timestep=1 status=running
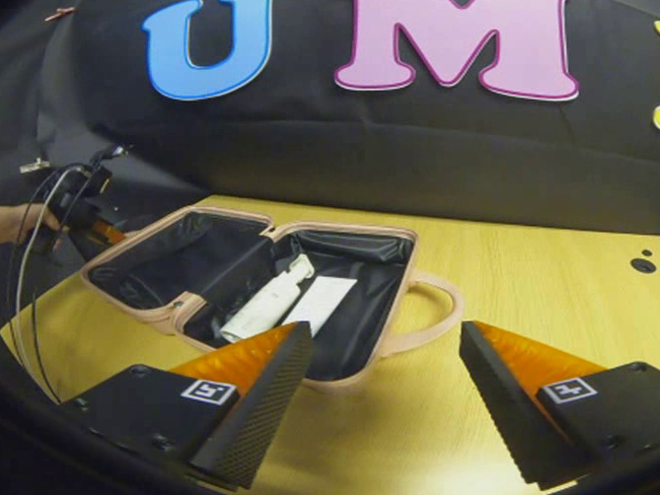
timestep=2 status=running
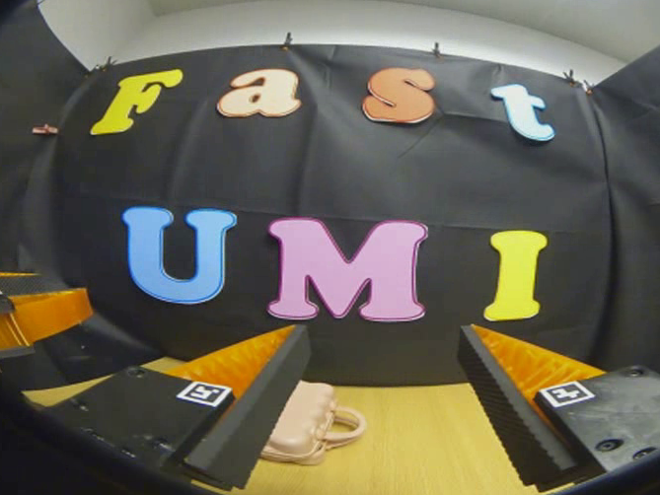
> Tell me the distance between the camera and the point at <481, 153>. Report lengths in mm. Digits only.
742
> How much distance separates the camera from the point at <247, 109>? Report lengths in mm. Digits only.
775
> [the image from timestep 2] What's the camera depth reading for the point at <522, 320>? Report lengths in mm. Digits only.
711
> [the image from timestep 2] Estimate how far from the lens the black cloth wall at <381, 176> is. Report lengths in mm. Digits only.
755
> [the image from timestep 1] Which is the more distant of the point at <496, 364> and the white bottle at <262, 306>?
white bottle at <262, 306>
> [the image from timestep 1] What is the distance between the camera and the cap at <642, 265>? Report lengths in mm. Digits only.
353
